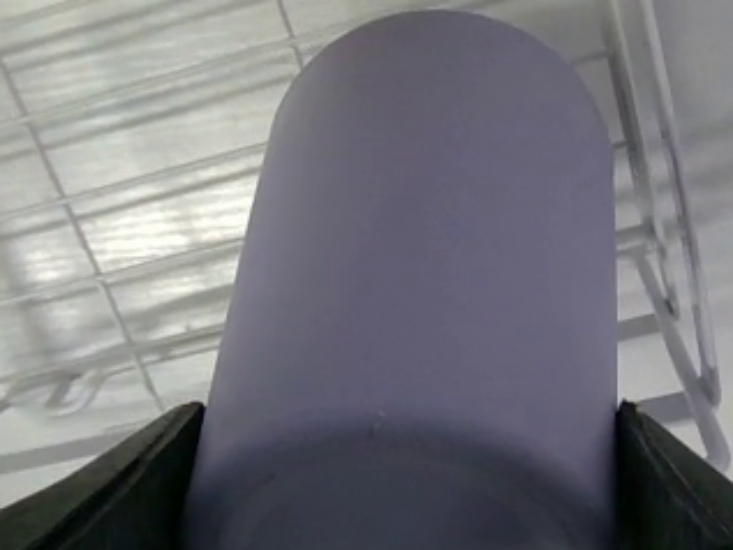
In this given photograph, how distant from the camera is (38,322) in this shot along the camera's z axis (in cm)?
35.5

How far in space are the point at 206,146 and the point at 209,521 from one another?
21.9 centimetres

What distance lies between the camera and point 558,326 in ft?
0.41

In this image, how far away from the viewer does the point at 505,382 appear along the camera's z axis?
0.11 m

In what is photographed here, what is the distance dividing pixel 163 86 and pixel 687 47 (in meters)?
0.17

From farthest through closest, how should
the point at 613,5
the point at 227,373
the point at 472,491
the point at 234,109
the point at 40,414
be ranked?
the point at 40,414 > the point at 234,109 > the point at 613,5 > the point at 227,373 > the point at 472,491

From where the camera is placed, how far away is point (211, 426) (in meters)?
0.12

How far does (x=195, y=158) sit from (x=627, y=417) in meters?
0.22

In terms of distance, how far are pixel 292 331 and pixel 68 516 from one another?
3.7 cm

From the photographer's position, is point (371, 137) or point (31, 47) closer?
point (371, 137)

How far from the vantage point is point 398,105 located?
0.504 feet

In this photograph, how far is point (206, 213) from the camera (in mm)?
329

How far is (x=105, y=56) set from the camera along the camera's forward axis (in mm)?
314

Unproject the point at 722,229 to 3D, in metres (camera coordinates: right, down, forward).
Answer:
(0.124, -0.016, 0.309)

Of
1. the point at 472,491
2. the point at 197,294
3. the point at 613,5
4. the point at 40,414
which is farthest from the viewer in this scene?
the point at 40,414

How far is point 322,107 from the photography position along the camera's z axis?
0.16 meters

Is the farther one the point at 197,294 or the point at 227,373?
the point at 197,294

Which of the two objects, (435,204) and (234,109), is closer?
(435,204)

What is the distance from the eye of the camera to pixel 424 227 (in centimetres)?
13.0

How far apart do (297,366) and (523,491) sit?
0.106ft

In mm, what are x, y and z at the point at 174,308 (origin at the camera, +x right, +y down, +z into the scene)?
(-71, 13, 344)

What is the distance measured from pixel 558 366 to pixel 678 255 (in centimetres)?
21.2

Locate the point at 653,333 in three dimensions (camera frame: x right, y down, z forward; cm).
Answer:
(10.5, 2.2, 32.5)
